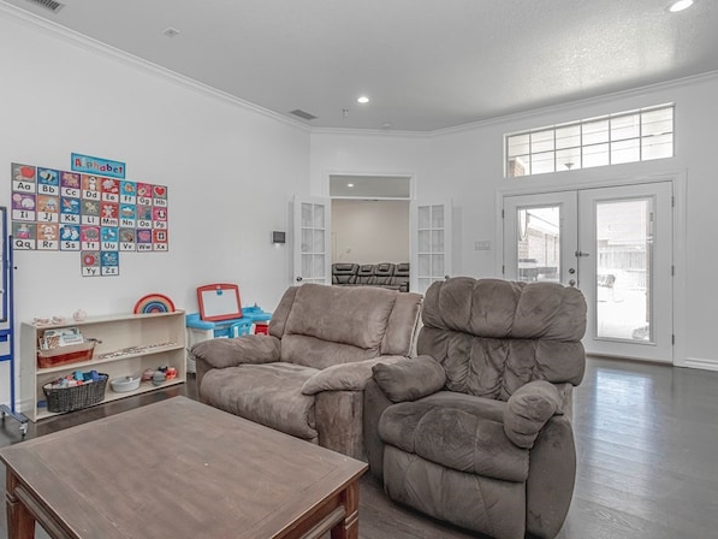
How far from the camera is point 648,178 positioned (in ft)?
15.4

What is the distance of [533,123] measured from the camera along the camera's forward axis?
5.39 m

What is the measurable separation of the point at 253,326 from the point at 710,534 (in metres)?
3.87

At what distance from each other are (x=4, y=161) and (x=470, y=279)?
343 cm

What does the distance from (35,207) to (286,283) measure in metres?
2.93

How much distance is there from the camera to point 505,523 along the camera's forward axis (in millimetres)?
1594

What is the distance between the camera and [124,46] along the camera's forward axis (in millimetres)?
3570

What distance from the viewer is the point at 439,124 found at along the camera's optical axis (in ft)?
19.0

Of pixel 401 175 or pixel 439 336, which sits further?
pixel 401 175

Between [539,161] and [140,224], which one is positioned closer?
[140,224]

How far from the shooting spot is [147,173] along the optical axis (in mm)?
3916

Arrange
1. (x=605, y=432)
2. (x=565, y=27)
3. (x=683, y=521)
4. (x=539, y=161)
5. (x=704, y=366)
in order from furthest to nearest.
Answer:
(x=539, y=161) > (x=704, y=366) > (x=565, y=27) > (x=605, y=432) > (x=683, y=521)

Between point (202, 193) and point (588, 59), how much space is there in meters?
4.03

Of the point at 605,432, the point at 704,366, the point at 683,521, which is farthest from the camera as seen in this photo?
the point at 704,366

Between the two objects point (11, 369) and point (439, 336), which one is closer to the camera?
point (439, 336)

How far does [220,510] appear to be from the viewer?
1.11 m

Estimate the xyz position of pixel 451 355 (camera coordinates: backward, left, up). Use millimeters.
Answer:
(-2346, -518, -483)

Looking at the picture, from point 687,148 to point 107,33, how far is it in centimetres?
570

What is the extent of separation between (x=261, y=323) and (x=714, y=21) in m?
4.81

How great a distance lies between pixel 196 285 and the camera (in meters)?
4.36

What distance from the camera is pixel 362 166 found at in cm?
597

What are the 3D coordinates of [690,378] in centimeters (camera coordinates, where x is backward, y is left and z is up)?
(-408, -319, -105)

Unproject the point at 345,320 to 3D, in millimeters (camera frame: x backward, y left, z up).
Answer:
(-2766, 91, -341)
